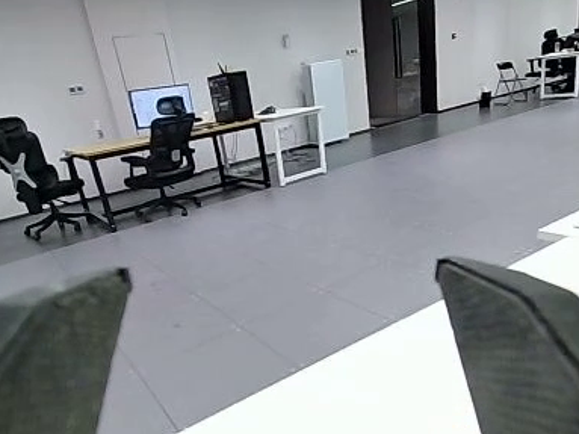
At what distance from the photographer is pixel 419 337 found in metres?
0.537

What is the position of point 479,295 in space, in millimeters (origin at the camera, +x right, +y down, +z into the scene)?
(34, 14, 83)

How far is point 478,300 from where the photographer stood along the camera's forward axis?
0.084m

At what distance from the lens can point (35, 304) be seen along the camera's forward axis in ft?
0.213

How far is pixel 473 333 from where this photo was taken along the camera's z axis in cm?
8.4

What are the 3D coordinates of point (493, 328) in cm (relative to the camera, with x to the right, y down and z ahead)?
(3.4, 1.9, 7.7)

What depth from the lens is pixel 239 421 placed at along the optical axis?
436 millimetres

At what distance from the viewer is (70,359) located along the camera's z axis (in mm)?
70

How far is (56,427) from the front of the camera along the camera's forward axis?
6.5cm

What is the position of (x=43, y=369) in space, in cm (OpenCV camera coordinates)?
(-3.6, 2.2, 6.3)

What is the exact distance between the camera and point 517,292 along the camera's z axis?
0.074 m

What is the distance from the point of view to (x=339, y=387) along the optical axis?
0.465m
